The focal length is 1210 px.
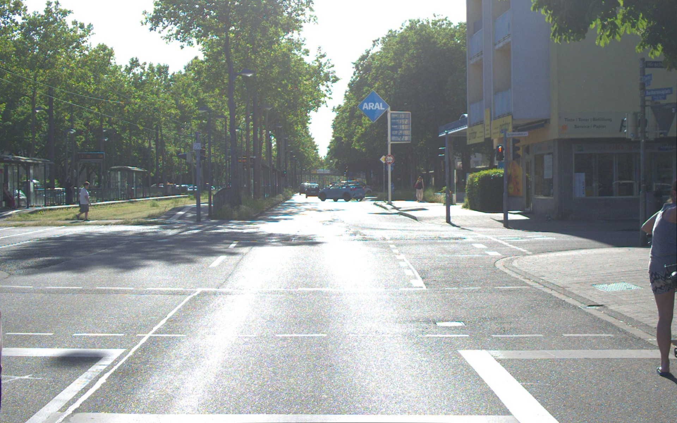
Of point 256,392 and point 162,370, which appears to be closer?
point 256,392

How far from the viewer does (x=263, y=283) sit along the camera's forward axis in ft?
60.6

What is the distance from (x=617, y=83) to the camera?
146ft

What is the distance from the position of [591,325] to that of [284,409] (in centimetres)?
555

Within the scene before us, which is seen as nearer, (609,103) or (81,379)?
(81,379)

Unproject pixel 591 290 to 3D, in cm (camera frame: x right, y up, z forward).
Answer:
(346, -113, 1641)

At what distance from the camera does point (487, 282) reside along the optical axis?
18243 millimetres

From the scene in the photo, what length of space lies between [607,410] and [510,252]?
17.8 meters

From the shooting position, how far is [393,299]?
15950 mm

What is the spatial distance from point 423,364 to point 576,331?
2.78 meters

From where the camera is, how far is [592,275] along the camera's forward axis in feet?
60.1

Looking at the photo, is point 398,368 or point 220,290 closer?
point 398,368

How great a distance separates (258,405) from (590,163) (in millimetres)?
46423

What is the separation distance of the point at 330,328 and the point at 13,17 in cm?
4805

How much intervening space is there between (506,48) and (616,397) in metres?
41.8

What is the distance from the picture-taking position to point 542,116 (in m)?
45.6

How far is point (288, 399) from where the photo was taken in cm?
855

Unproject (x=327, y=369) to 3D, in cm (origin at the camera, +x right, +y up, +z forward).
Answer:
(-7, -133, 995)

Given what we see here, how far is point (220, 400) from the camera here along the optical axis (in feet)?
27.8

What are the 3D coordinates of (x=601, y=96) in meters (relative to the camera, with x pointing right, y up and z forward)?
(9.77, 4.07, 44.58)

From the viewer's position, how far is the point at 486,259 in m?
23.2

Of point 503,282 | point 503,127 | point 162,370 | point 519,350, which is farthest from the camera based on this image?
point 503,127

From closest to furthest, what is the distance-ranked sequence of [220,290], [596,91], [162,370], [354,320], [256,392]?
[256,392], [162,370], [354,320], [220,290], [596,91]
